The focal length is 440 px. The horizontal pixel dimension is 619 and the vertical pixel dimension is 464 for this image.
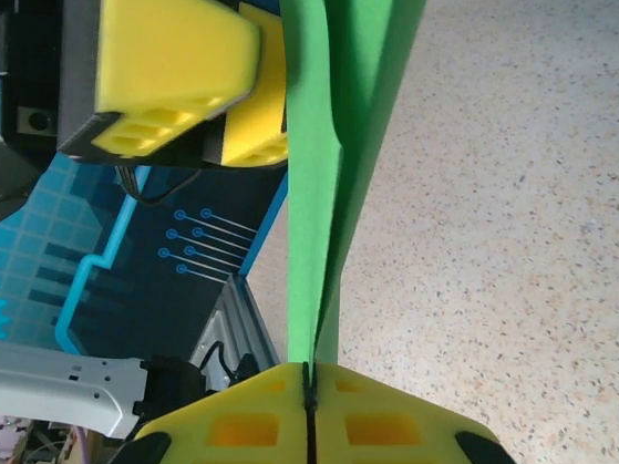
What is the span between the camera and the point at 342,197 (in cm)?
8.5

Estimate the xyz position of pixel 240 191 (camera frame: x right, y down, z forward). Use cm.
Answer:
(-11.8, -7.1, 74.3)

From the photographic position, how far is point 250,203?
2.479ft

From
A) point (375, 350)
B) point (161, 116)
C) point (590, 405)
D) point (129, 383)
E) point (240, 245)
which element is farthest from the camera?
point (240, 245)

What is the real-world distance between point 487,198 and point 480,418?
156mm

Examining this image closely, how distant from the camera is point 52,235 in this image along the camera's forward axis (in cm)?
67.3

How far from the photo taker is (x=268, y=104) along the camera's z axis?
0.14 meters

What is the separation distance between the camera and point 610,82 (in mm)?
274

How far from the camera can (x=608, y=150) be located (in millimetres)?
261

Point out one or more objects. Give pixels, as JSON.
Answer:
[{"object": "doubled paper", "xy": [337, 88]}]

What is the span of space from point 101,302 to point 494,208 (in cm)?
66.2

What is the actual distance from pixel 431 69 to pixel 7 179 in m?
0.40

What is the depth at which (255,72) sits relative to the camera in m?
0.10

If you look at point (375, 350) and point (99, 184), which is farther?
point (99, 184)

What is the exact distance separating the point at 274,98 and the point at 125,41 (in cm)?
5.0

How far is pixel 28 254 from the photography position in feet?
2.20

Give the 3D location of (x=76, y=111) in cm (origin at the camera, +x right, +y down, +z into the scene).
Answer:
(-5.9, -3.1, 10.9)

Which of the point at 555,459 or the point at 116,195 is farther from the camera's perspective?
the point at 116,195
